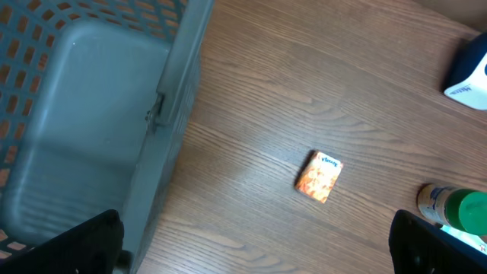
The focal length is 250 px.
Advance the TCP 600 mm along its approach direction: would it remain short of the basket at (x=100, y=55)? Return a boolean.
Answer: false
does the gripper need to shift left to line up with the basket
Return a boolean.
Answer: true
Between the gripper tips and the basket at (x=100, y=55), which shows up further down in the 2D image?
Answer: the gripper tips
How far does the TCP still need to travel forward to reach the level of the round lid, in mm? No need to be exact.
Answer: approx. 212 mm
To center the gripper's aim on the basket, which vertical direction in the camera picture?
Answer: up
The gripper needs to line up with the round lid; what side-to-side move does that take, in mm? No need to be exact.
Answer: right by 341 mm
